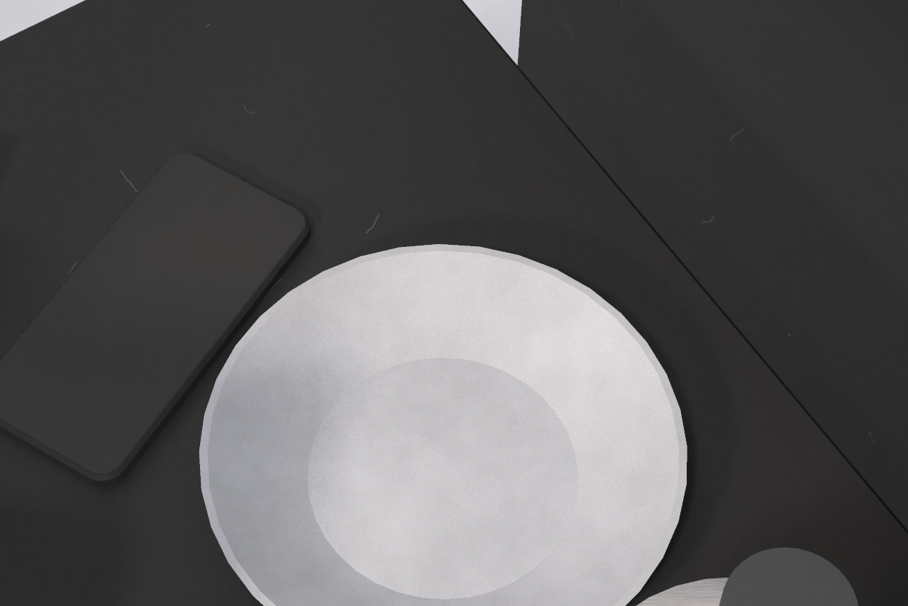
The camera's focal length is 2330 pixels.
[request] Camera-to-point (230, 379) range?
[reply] around 861 mm
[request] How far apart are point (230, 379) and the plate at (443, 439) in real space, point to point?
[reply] around 82 mm
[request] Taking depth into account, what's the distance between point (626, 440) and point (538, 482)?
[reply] around 36 mm
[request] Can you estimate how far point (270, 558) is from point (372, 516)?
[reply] around 44 mm
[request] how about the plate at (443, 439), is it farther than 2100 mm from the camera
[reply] no
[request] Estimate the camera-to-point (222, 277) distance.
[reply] around 902 mm
